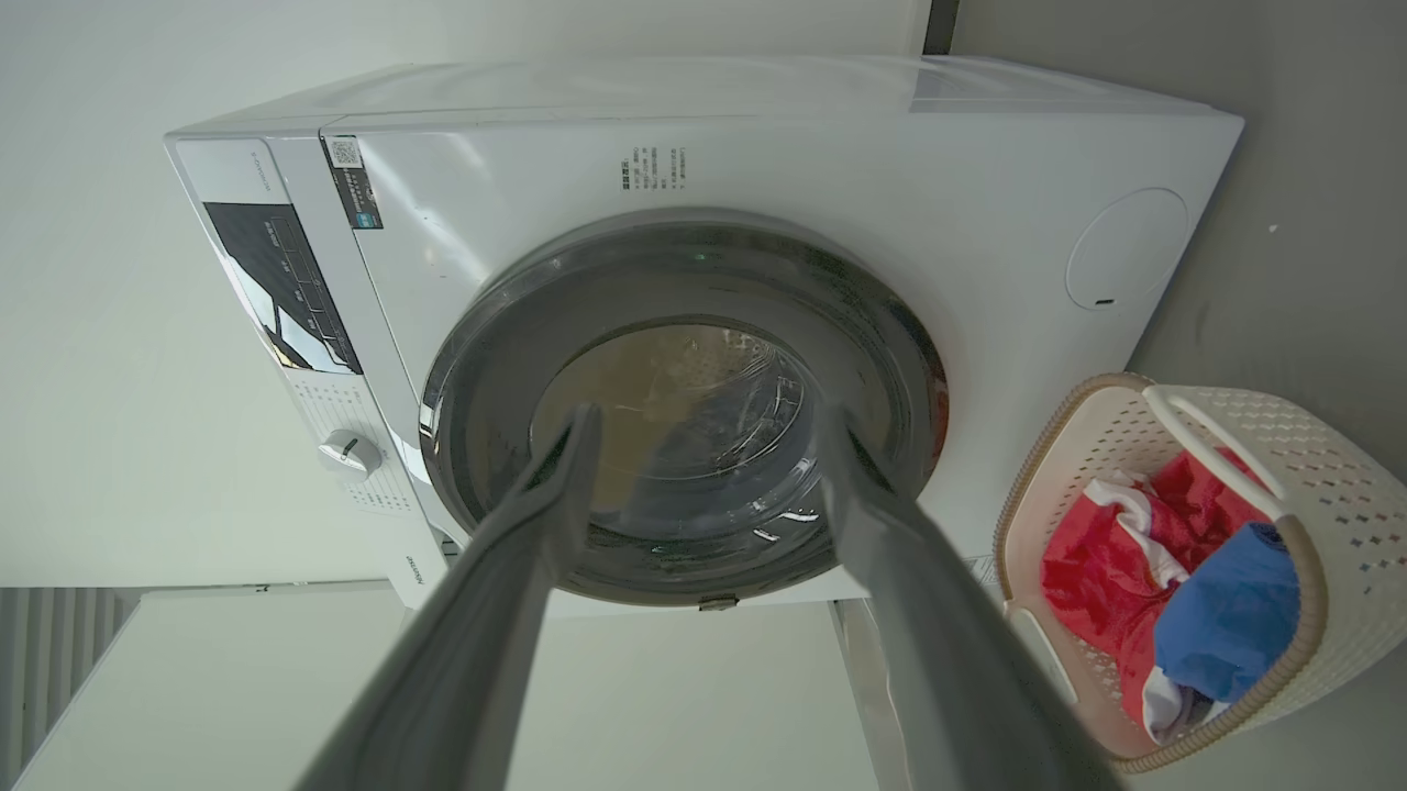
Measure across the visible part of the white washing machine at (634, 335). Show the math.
Real span ~ 81.8 cm
Edges: (267, 347), (1147, 320)
Apparent span = sqrt((1147 - 267)**2 + (347 - 320)**2) = 880 px
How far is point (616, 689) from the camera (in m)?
1.32
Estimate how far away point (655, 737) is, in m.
1.23
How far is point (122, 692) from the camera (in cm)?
121.5
